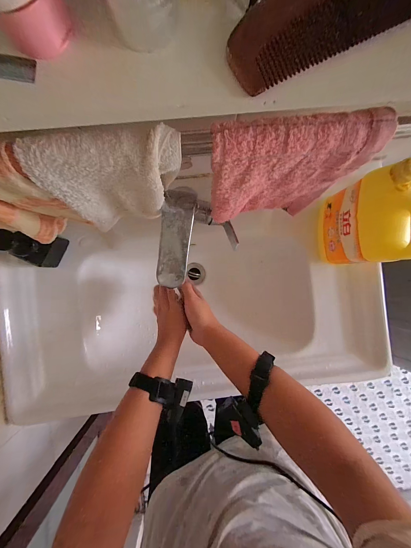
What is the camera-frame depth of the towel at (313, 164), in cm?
29.8
